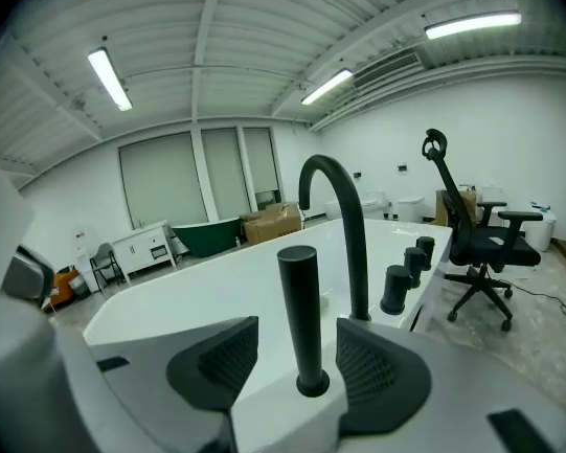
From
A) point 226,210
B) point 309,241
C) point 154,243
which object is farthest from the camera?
point 226,210

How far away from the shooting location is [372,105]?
8.472 ft

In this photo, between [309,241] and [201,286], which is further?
[309,241]

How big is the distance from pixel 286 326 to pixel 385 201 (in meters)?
3.205

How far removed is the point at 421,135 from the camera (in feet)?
6.708

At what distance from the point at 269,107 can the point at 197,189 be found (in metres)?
2.409

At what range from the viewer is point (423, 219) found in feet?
7.772

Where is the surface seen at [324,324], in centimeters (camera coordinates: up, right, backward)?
(-51.4, 21.5, -71.8)

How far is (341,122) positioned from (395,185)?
206.9 centimetres

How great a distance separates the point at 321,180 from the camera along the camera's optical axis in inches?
167.68

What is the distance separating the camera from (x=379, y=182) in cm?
307.1

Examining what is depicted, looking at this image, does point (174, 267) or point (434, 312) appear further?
point (174, 267)

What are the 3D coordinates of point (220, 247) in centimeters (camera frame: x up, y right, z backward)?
(-37.3, -115.7, -280.1)

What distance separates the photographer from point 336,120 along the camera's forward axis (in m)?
3.515

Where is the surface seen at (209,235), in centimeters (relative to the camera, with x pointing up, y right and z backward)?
(-15.1, -128.3, -264.9)

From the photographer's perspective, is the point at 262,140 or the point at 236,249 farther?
the point at 262,140

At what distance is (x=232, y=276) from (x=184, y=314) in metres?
0.297

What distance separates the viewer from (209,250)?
2711 millimetres

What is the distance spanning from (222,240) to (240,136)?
229.1 cm

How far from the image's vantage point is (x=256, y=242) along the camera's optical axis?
231.2cm

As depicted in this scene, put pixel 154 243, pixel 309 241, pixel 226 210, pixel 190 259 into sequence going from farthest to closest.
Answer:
pixel 226 210 → pixel 190 259 → pixel 154 243 → pixel 309 241

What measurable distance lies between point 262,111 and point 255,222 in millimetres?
2645

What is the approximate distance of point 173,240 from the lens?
2.784m
